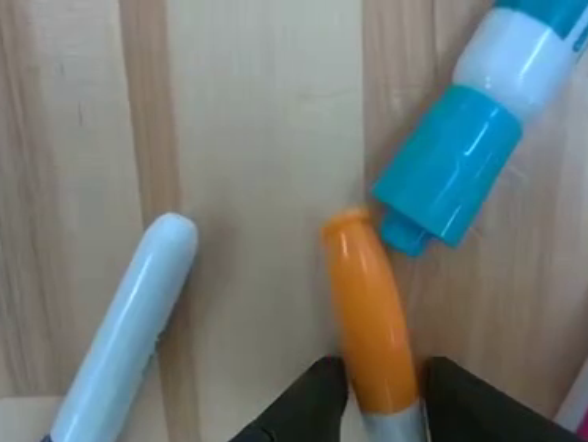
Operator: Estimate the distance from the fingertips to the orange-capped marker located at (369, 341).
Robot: about 0.026 m
